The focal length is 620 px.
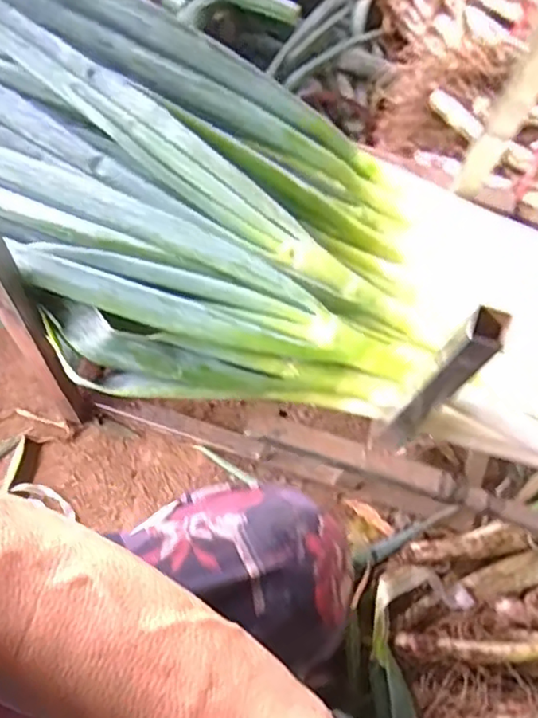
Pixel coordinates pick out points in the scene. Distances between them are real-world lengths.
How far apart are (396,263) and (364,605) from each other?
0.367m

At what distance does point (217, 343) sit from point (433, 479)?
251mm

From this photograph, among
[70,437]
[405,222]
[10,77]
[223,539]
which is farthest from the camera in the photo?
[70,437]

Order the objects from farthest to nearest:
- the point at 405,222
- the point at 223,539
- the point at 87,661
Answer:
the point at 405,222
the point at 223,539
the point at 87,661

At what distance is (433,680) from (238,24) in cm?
84.3

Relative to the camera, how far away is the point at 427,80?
34.61 inches

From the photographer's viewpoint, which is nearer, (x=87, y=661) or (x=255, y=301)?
(x=87, y=661)

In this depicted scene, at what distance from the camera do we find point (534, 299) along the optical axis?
0.698 m

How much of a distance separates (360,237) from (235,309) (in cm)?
19.6

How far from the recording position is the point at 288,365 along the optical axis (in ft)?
1.830

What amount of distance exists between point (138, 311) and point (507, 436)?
0.348 meters

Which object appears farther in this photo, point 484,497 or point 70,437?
point 70,437

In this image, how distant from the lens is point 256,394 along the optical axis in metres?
0.570

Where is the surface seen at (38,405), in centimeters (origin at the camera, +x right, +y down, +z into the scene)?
(-31.0, 6.7, 81.1)

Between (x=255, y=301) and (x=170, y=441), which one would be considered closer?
(x=255, y=301)

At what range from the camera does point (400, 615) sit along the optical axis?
2.332 feet

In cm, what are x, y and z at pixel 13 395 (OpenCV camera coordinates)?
(-34.5, 5.4, 81.2)

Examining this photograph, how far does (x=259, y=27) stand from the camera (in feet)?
3.075

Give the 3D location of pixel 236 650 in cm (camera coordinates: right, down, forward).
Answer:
(-1.2, 10.8, 21.1)

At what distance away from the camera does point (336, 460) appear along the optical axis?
613mm

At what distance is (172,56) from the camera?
25.16 inches

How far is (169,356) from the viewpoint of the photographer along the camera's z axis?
1.745ft

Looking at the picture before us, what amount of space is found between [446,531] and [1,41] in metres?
0.677
